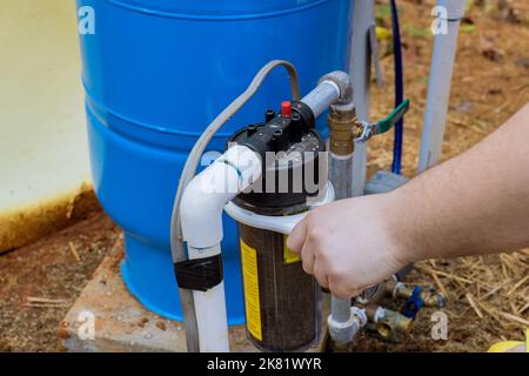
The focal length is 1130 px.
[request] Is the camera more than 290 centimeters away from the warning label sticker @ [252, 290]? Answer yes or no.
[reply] no
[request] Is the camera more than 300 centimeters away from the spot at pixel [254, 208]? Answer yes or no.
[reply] no
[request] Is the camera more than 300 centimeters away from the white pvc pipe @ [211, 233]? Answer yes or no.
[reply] no
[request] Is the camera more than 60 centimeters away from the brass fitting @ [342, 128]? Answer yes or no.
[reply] yes
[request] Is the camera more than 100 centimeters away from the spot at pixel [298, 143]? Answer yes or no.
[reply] yes
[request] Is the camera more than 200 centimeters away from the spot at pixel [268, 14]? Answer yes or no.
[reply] no
